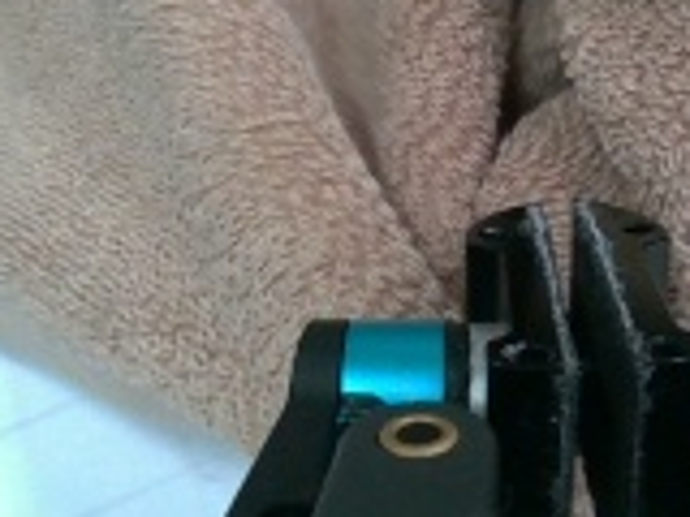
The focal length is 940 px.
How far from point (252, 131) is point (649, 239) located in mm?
73

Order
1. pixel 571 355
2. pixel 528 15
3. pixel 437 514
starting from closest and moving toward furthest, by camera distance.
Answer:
pixel 437 514 < pixel 571 355 < pixel 528 15

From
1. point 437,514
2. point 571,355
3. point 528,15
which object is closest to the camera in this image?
point 437,514

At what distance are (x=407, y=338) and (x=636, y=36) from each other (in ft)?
0.227

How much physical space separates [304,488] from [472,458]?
15 mm

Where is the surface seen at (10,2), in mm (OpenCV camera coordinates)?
(-64, -50, 191)

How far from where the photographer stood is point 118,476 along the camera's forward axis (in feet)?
0.499

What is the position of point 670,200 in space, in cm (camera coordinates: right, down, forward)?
(4.1, -0.7, 11.3)

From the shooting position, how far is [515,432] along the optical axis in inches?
3.20

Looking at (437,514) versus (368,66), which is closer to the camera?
(437,514)

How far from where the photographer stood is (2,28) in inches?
7.50

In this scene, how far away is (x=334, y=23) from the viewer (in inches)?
6.77

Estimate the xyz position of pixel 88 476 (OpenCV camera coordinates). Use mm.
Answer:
(-39, 34, 153)

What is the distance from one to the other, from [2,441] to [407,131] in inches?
3.25

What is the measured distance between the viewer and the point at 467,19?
0.508 feet

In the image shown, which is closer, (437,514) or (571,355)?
(437,514)

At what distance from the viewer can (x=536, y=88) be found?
0.156m

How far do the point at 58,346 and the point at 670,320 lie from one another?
112mm

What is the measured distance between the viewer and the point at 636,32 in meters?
0.132

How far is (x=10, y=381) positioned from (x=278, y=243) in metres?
0.059

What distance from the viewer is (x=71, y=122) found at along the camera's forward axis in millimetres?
176

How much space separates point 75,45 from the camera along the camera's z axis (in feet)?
0.585
